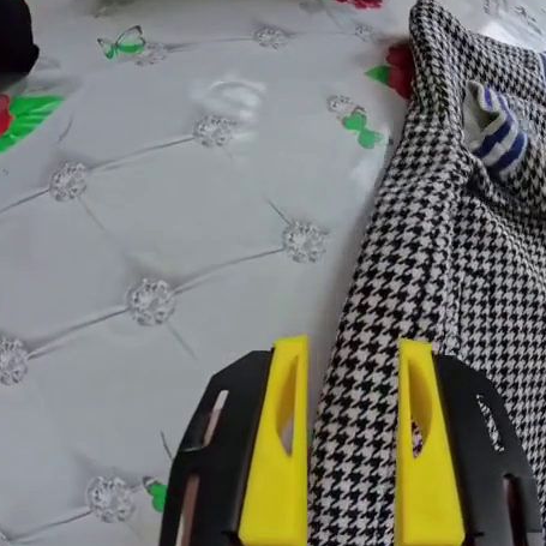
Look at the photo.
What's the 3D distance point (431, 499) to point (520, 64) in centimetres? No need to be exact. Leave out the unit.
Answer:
50
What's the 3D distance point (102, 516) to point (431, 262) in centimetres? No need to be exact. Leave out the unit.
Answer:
28
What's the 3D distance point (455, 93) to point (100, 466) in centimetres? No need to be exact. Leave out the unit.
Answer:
42
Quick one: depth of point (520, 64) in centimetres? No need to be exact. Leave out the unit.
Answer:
31
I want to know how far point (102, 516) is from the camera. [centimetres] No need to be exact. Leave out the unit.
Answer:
17
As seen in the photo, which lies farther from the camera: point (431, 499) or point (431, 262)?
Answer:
point (431, 262)
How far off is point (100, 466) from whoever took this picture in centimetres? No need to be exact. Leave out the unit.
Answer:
18
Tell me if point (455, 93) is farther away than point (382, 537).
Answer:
yep
